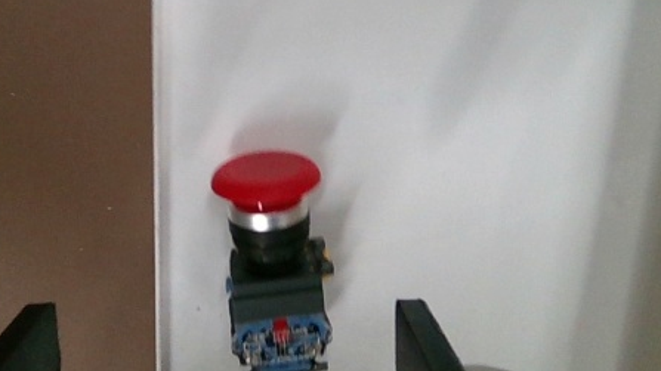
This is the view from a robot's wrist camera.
The image puts the red button at pixel (272, 181) at a depth of 21.1 centimeters.
Measured along its longest side, the red button at pixel (272, 181) is about 4.0 centimeters.
